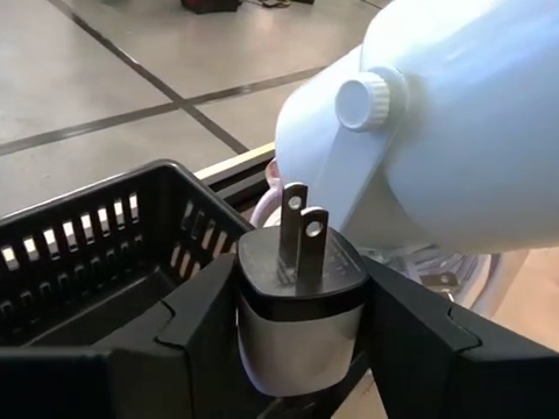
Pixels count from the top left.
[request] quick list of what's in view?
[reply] A plug adapter held in black gripper fingers, a black slotted basket, a big white plastic piece with a ridged cap, some cables and a tiled floor.
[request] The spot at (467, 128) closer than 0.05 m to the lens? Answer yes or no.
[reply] No
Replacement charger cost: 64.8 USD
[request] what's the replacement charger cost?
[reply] The replacement charger costs 64.8 USD.
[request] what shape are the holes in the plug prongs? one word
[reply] round
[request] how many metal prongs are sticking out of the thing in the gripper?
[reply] two prongs
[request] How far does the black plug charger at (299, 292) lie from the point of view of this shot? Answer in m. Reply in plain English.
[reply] Looks like 0.08 m.
